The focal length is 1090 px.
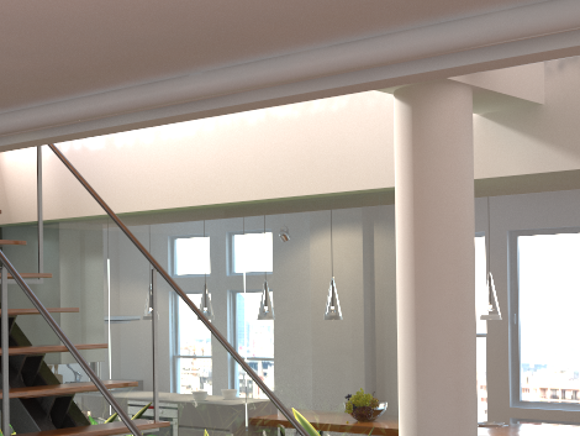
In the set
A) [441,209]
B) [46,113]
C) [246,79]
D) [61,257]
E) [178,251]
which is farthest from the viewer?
[61,257]

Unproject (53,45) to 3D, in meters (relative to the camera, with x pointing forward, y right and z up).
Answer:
(2.76, -0.59, 0.43)

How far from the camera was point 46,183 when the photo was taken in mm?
7375

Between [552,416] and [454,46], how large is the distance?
26.5ft

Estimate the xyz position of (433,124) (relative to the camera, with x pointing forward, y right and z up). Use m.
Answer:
(4.50, 0.58, 0.38)

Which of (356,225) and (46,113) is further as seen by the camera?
(356,225)

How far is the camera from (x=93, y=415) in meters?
7.20

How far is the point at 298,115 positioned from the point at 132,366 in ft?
6.82

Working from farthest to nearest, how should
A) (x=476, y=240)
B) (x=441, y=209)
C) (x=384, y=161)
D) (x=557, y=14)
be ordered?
(x=476, y=240), (x=384, y=161), (x=441, y=209), (x=557, y=14)

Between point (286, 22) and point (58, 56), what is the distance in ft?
2.18

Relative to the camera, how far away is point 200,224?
6.64m

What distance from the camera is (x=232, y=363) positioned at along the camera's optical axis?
6.42m

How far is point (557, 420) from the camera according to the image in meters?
10.0

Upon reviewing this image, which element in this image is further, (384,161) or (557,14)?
(384,161)

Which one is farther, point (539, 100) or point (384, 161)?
point (384, 161)

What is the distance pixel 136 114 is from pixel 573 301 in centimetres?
736

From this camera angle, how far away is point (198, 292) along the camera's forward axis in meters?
6.63

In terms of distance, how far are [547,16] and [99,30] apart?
40.5 inches

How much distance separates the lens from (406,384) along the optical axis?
4496mm

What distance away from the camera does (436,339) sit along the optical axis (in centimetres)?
444

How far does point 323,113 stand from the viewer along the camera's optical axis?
5885 millimetres

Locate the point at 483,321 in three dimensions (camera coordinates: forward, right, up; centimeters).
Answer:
(1069, 189, -102)

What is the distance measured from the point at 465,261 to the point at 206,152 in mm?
2343
